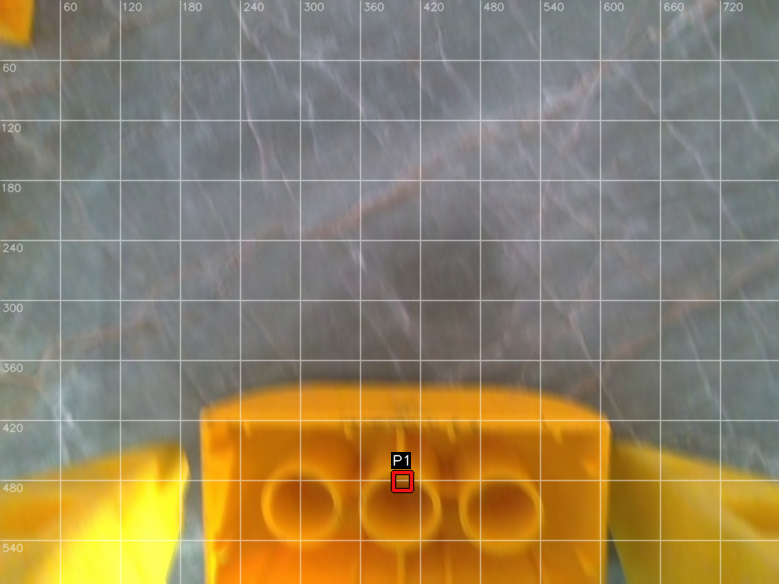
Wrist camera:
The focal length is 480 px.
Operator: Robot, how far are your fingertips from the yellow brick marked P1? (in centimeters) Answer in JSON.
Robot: {"result_cm": 1.2}
